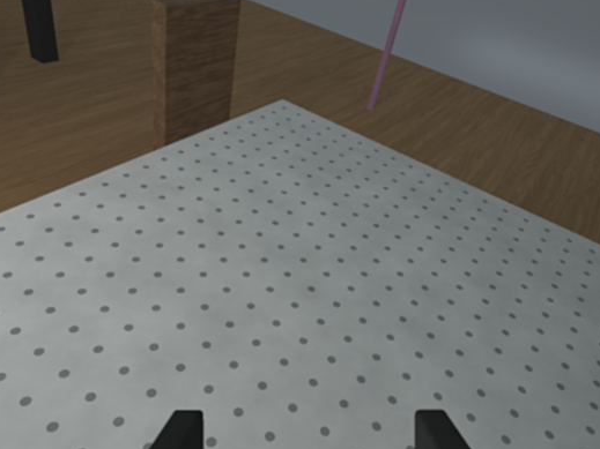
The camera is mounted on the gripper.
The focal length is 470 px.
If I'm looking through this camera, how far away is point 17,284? Roughly 44.1 cm
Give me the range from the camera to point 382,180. Roughly 72.1 cm
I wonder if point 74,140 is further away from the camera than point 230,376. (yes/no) Yes
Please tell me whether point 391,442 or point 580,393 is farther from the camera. Point 580,393
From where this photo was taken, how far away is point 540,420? Roughly 42.6 cm
